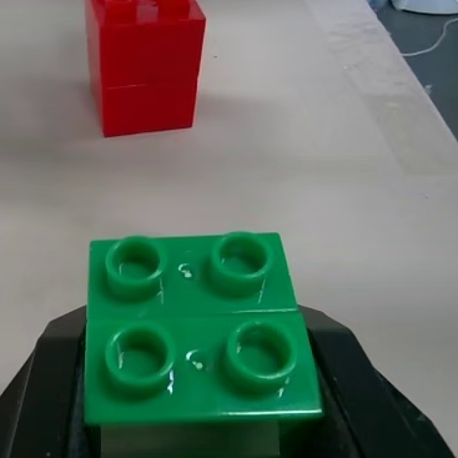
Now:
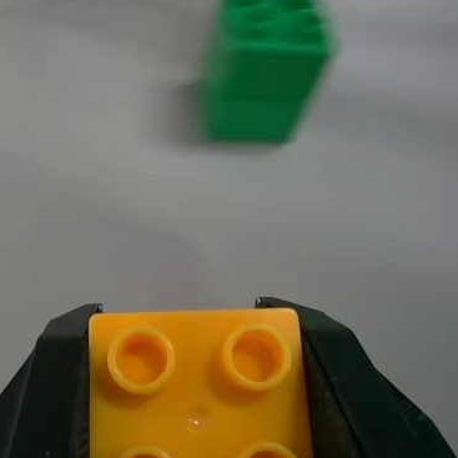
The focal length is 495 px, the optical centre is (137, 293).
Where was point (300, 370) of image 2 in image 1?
moved
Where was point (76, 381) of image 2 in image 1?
on the gripper
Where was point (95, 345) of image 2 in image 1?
moved
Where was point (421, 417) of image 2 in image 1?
on the gripper
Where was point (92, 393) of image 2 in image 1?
moved
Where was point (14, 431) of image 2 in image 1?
on the gripper
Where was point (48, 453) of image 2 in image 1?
on the gripper
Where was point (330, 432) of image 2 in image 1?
on the gripper
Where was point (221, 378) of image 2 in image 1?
moved
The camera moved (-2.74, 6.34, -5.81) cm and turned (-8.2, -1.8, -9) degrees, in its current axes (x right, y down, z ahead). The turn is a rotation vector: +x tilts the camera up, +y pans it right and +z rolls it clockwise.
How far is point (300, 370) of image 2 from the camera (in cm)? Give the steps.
Same point in image 1: it moved, so can't triangulate
Depth: about 7.6 cm
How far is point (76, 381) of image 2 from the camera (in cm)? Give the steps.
Same point in image 1: it moves with the camera, so can't triangulate
Depth: about 7.0 cm
